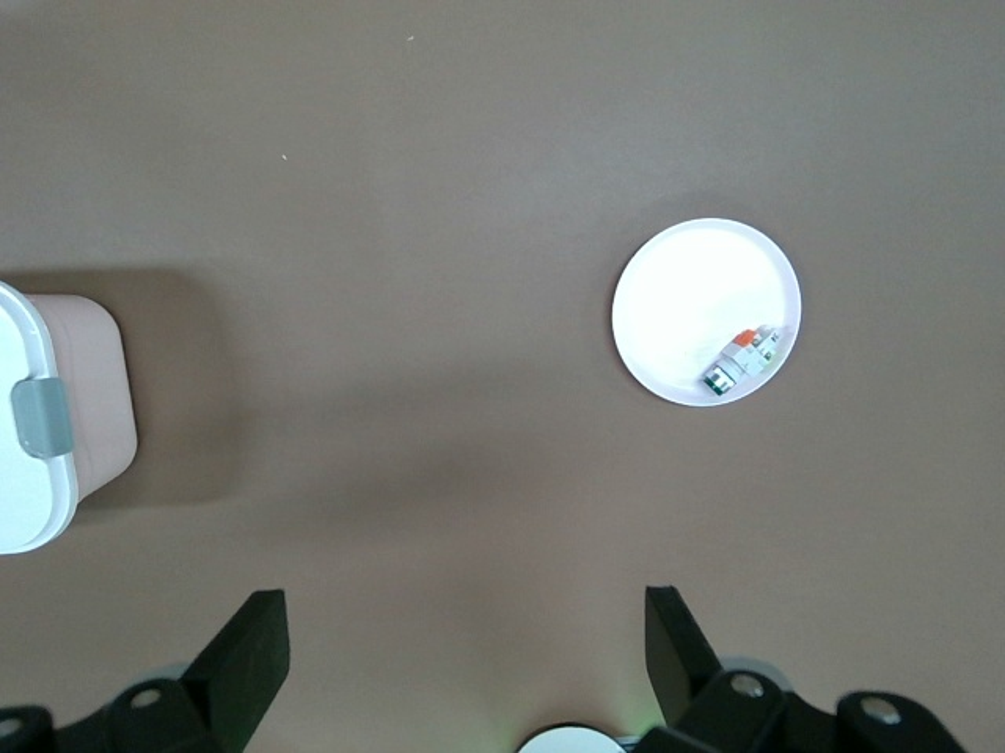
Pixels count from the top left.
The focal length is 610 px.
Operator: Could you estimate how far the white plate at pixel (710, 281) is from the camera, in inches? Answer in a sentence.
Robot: From the viewpoint of this photo, the white plate at pixel (710, 281) is 23.8 inches away.
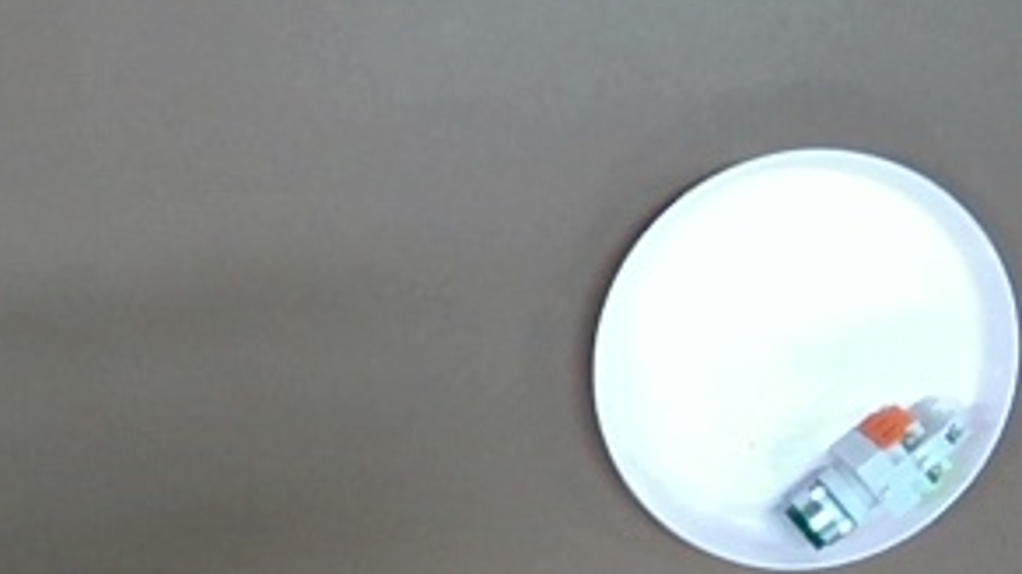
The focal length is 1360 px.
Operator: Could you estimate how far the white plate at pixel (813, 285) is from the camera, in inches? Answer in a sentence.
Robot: From the viewpoint of this photo, the white plate at pixel (813, 285) is 23.3 inches away.
